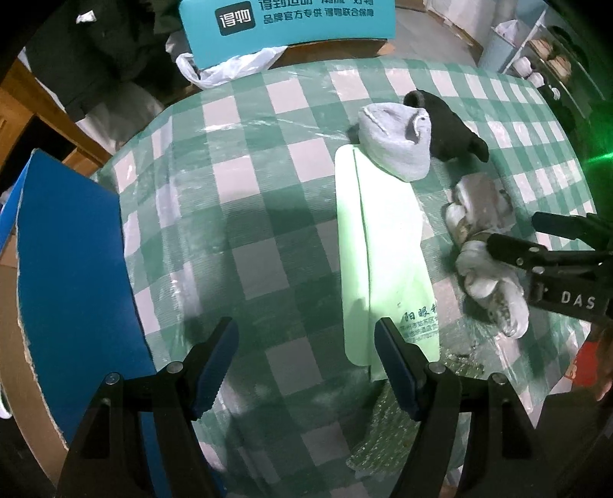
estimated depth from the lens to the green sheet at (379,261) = 15.3 centimeters
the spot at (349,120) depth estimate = 17.5 centimeters
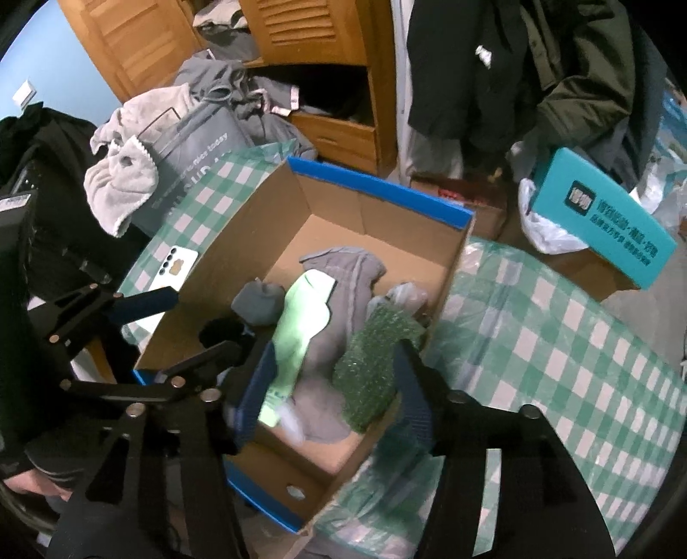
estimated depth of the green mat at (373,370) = 20.8 centimeters
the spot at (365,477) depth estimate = 22.0 centimeters
